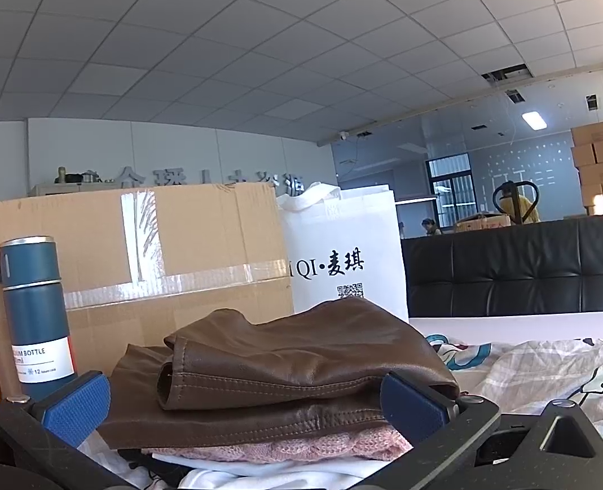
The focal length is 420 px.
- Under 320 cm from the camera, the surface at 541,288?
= Yes.
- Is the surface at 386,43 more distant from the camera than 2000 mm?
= Yes.
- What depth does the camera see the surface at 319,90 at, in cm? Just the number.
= 422.1
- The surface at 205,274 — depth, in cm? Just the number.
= 53.4
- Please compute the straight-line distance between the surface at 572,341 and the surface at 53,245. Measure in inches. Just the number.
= 20.2
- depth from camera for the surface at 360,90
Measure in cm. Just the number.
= 433.6
